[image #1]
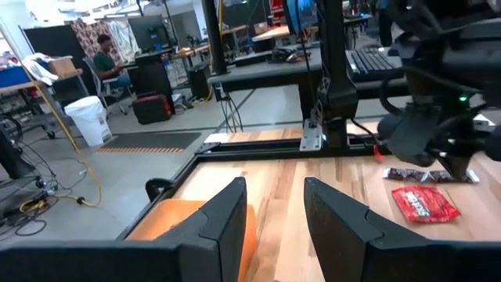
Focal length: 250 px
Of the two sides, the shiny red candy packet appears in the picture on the right.
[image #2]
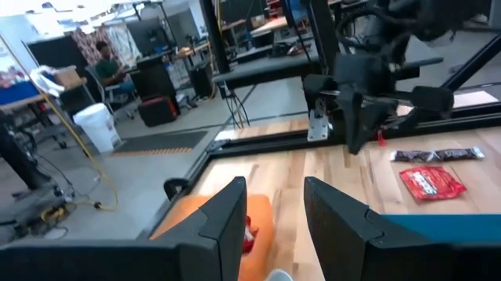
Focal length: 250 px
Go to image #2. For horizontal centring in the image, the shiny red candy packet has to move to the left.
